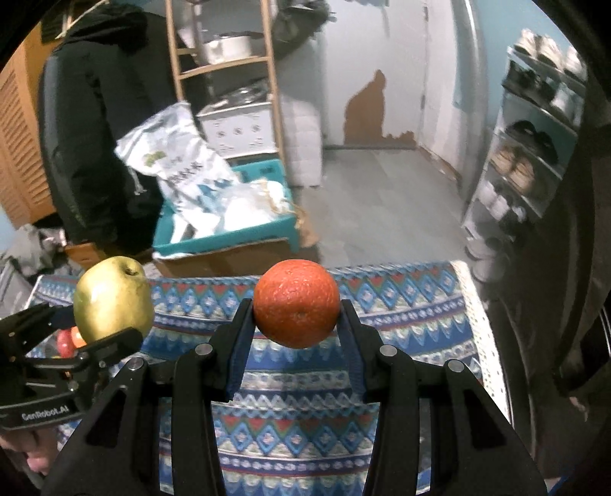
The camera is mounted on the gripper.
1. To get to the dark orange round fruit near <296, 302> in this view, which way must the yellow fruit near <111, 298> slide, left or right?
right
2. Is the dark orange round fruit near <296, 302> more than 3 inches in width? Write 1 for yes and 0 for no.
0
